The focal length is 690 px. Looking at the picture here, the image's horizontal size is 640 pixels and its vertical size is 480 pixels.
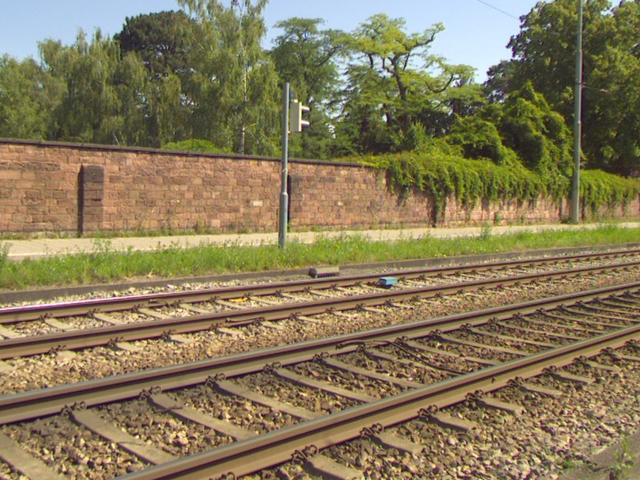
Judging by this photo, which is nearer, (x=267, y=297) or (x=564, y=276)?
(x=267, y=297)

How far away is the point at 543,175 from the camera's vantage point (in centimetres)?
3317

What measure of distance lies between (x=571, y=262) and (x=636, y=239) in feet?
25.9

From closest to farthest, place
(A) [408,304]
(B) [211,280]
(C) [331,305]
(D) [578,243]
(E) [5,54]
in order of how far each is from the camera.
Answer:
(C) [331,305], (A) [408,304], (B) [211,280], (D) [578,243], (E) [5,54]

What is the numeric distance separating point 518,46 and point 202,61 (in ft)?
104

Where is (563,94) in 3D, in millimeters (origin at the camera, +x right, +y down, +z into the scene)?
(16287, -9581, 50334)

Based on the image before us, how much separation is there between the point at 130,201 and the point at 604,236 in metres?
14.6

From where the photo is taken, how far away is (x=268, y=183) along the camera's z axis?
1978 centimetres

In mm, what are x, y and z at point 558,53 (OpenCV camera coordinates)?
(16324, -12553, 51277)

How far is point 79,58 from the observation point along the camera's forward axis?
46207mm

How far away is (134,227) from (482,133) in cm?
1904

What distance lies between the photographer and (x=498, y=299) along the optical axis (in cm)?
1084

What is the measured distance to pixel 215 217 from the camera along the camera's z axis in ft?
60.0

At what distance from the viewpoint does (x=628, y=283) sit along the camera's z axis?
40.9ft

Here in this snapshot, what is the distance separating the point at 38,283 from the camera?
8.59m

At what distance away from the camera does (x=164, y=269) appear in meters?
10.2

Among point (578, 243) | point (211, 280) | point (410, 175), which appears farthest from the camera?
point (410, 175)

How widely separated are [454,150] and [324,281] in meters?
19.6

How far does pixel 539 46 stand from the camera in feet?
178

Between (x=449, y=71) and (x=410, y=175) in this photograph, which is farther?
(x=449, y=71)

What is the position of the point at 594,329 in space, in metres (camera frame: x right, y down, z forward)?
(3.15, 1.00, 8.86)

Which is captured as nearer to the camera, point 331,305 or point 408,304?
point 331,305

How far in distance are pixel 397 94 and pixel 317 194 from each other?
3289 cm
